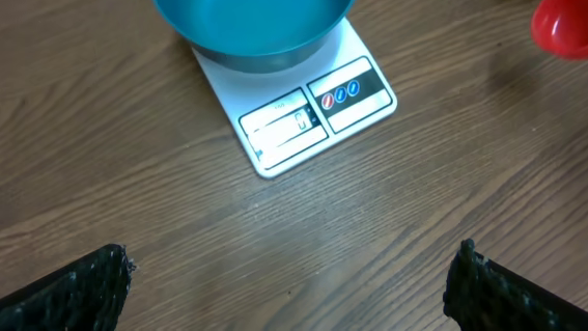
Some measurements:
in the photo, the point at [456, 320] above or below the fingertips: below
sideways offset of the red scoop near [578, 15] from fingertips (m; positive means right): 0.228
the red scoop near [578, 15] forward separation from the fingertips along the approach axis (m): 0.216
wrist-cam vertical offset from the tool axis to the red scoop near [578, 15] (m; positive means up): 0.048
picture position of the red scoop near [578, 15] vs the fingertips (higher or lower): higher
